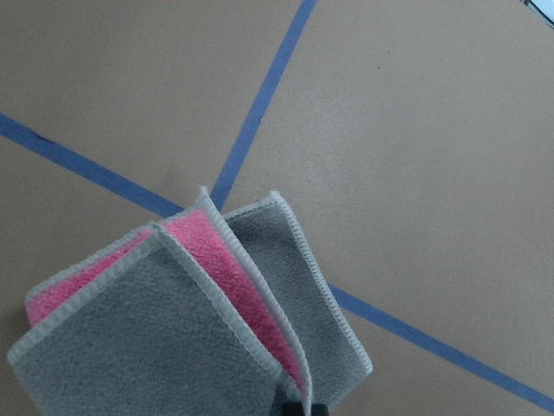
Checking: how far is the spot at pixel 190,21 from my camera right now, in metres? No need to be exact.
0.26m.
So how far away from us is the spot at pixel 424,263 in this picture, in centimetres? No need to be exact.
29cm.
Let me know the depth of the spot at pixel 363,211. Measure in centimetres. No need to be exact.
28cm.
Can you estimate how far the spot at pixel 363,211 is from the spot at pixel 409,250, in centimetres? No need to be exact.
5cm.
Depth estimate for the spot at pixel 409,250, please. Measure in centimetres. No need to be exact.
29cm.
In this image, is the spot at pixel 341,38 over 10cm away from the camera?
Yep.
